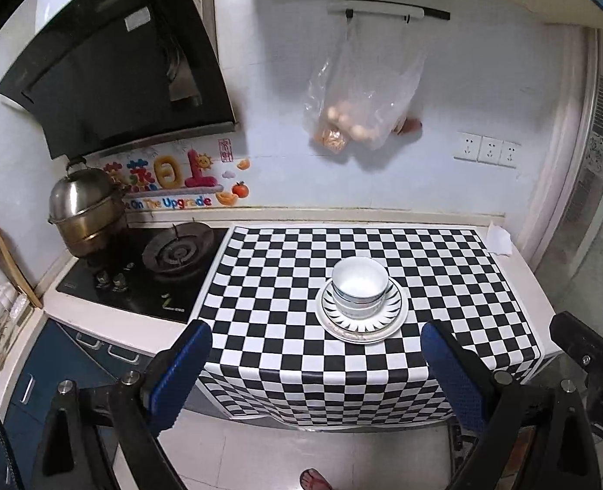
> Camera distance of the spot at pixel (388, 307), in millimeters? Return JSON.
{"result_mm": 548}
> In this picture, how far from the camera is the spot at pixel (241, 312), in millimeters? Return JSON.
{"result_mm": 605}
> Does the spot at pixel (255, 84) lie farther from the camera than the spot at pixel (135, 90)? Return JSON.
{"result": true}
